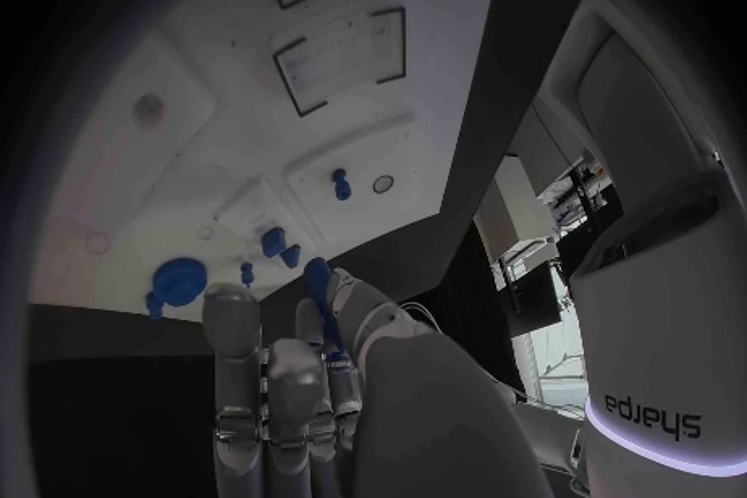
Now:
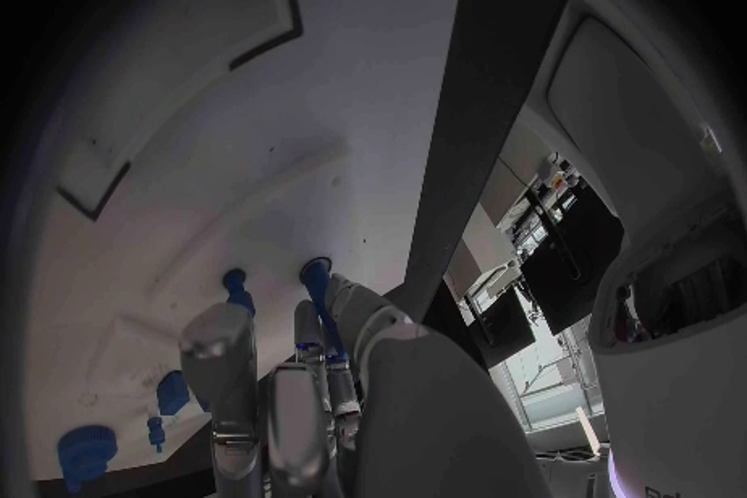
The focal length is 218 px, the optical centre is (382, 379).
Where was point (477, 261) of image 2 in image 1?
[516, 226]
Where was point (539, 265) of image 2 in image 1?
[574, 246]
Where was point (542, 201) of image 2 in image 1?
[585, 185]
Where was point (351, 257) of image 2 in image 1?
[405, 181]
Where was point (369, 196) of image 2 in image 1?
[422, 146]
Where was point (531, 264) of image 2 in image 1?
[566, 243]
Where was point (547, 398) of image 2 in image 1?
[565, 389]
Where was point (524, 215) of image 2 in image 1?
[566, 194]
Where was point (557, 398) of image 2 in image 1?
[574, 392]
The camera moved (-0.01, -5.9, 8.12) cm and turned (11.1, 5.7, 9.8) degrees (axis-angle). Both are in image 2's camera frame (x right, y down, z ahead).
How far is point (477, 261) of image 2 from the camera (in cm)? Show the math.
Match in image 1: (516, 226)
Lens distortion: too large to triangulate
Depth by eye ≈ 123.5 cm
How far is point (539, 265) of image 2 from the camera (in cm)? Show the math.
Match in image 1: (574, 246)
Lens distortion: too large to triangulate
Depth by eye ≈ 82.0 cm
